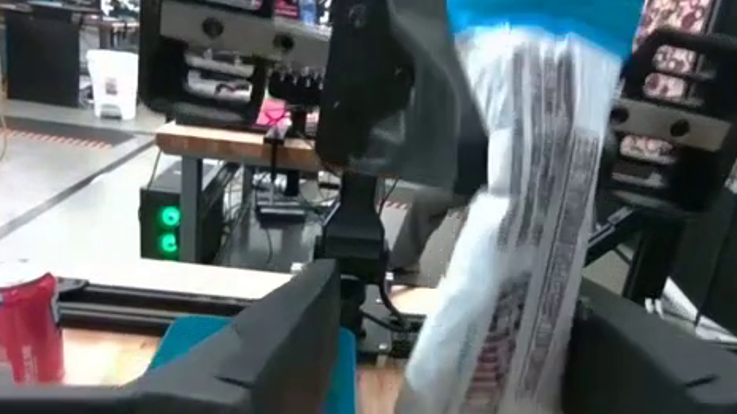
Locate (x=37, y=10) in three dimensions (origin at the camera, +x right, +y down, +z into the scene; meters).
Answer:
(-2.928, -1.744, 4.631)

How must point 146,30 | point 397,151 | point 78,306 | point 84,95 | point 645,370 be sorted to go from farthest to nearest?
1. point 84,95
2. point 78,306
3. point 146,30
4. point 397,151
5. point 645,370

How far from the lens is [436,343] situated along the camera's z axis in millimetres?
79

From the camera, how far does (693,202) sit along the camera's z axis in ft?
0.540

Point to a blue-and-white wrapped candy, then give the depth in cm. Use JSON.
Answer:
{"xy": [520, 226], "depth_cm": 7.4}

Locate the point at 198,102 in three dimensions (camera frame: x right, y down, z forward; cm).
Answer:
(-5.3, -3.3, 16.4)

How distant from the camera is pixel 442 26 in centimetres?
11.6

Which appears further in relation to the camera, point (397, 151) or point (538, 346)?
point (397, 151)

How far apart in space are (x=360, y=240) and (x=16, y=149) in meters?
4.164

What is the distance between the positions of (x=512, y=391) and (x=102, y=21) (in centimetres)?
573.1

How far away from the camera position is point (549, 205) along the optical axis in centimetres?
7.4

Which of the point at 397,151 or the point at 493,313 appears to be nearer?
the point at 493,313

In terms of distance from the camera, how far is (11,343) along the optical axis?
1.543 ft

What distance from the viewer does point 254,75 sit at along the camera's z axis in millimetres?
161

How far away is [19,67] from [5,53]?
0.506ft

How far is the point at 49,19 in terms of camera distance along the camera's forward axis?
4669 millimetres

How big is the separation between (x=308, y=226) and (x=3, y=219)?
1599mm

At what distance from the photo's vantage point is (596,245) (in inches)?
22.96
